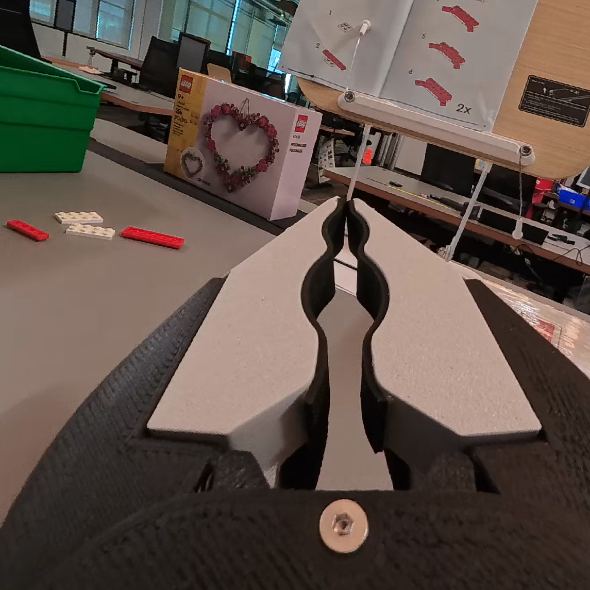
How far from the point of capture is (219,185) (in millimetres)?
542

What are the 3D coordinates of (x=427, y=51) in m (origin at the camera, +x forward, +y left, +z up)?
(0.396, -0.141, 0.262)

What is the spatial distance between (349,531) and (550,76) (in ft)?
1.600

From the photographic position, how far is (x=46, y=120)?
43.0 cm

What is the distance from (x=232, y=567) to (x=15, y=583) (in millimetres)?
27

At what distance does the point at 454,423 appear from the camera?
2.61 inches

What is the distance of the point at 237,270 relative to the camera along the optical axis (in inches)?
4.01

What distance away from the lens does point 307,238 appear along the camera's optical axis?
11.0cm

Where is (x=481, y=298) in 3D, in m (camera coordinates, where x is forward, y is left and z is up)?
(0.087, -0.041, 0.000)

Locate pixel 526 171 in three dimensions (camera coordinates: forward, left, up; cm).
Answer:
(39.4, -24.4, 13.2)

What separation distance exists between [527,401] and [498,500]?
2.1cm

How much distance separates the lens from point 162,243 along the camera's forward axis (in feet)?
1.230

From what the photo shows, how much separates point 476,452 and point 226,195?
51.5cm

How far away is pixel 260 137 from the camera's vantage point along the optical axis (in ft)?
1.596

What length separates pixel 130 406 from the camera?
0.076m

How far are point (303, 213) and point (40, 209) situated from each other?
1.020 feet

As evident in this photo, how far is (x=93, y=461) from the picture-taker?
0.069 meters
